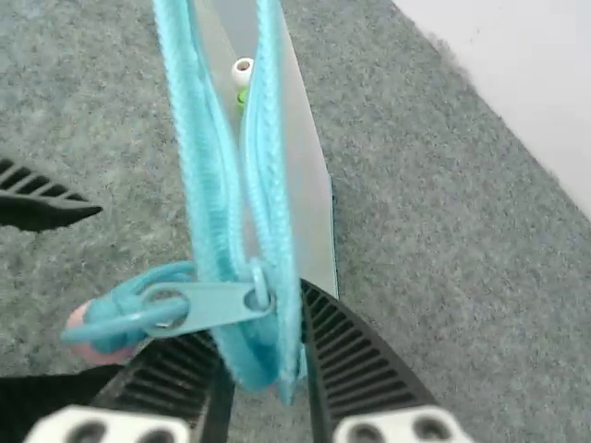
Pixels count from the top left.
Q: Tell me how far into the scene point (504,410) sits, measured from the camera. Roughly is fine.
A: The distance between the lens and point (504,410) is 29 cm.
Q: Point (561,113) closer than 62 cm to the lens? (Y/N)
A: Y
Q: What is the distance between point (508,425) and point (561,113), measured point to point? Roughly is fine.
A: Between point (508,425) and point (561,113), the distance is 25 cm.
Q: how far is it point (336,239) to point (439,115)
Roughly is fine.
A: The vector from point (336,239) to point (439,115) has a length of 16 cm.
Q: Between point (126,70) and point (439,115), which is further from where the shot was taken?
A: Of point (439,115) and point (126,70), the one farther from the camera is point (439,115).
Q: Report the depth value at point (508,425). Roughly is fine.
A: Point (508,425) lies at roughly 29 cm from the camera.
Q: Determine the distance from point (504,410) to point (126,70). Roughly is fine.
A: As the crow flies, point (504,410) to point (126,70) is 36 cm.
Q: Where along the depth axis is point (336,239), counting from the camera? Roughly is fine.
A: The z-distance from the camera to point (336,239) is 30 cm.
